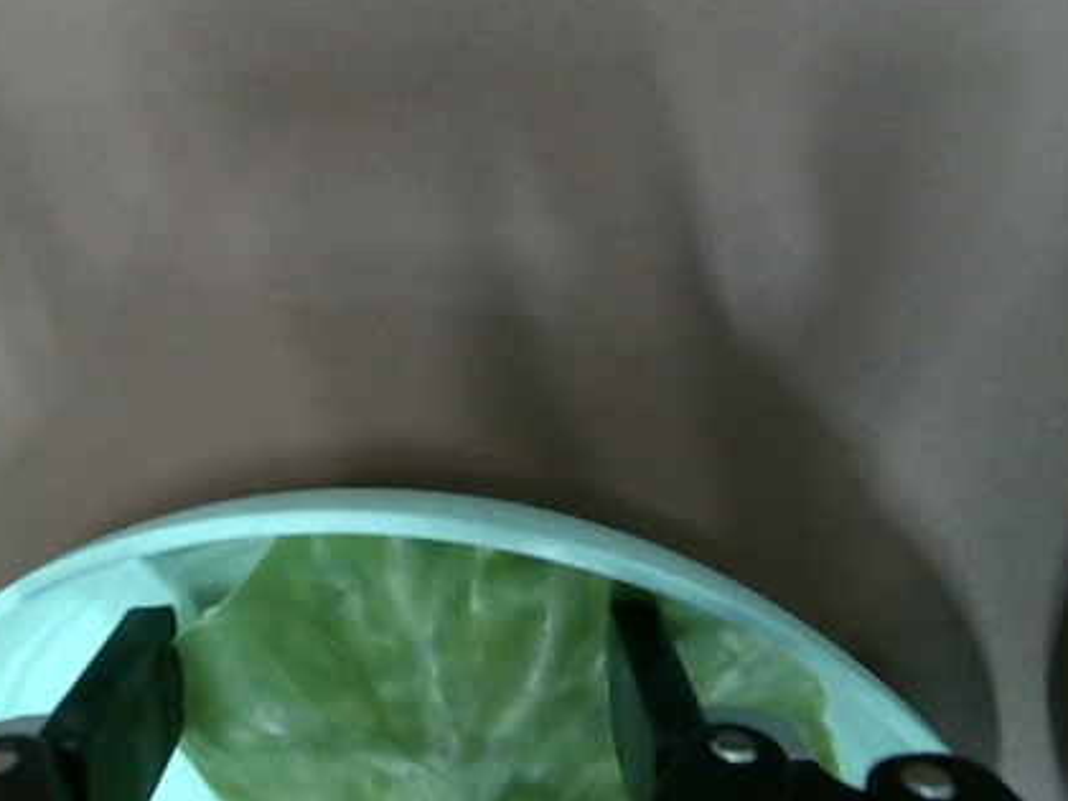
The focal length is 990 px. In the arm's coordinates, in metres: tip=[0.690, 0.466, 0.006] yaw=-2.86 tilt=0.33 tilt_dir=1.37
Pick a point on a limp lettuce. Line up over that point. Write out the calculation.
Limp lettuce: pixel (397, 718)
Going straight down, the gripper lands at: (393, 636)
Gap right in the image ≈ 0.005 m
Gap up in the image ≈ 0.003 m
Image right, in the arm's axes = (cos(yaw), sin(yaw)) = (cos(-2.86), sin(-2.86)) = (-0.961, -0.278)
Image up, in the arm's axes = (-sin(yaw), cos(yaw)) = (0.278, -0.961)
Move = gap right * image right + gap up * image up = 0.005 * (-0.961, -0.278) + 0.003 * (0.278, -0.961) = (-0.004, -0.004) m
Target = tip + move = (0.690, 0.466) + (-0.004, -0.004) = (0.686, 0.462) m
Distance to move = sqrt((-0.004)^2 + (-0.004)^2) = 0.006 m
Lined up to begin with (within 0.02 m)? 0.006 < 0.02, so yes
